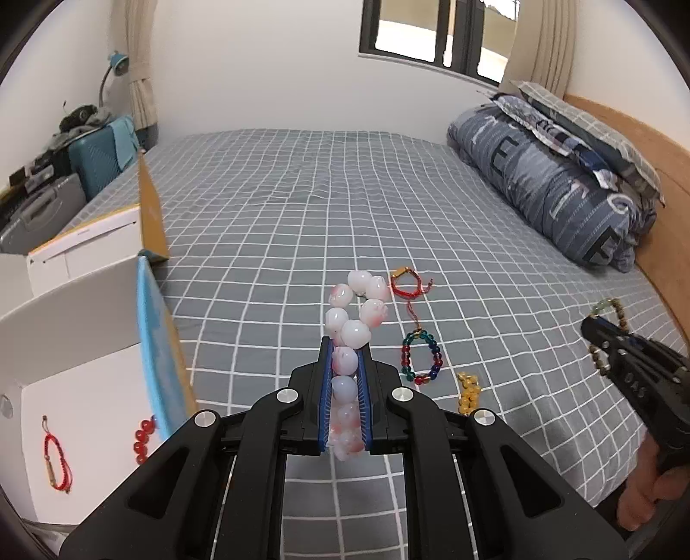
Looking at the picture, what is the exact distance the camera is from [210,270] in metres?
0.38

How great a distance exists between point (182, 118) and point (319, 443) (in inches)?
54.91

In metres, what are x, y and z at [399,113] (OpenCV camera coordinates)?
(0.251, -0.761, 0.993)

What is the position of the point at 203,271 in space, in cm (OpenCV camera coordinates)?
(-22.1, -1.8, 37.9)

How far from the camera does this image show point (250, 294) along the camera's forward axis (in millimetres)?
352

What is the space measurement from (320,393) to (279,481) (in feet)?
0.12

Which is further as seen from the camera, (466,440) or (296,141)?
(296,141)

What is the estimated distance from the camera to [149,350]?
14.2cm

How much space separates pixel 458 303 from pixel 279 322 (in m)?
0.26

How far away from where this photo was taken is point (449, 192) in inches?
30.19

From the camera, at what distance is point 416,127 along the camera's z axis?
1.04 meters

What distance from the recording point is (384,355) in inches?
11.61

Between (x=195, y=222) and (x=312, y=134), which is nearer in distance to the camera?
(x=195, y=222)

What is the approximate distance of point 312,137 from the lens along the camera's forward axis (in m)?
0.97

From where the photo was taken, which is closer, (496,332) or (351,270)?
(496,332)

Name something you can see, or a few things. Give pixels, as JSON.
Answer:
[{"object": "white-and-pink round-bead bracelet", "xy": [354, 319]}]

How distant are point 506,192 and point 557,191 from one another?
0.27 metres

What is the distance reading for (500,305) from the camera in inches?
14.82
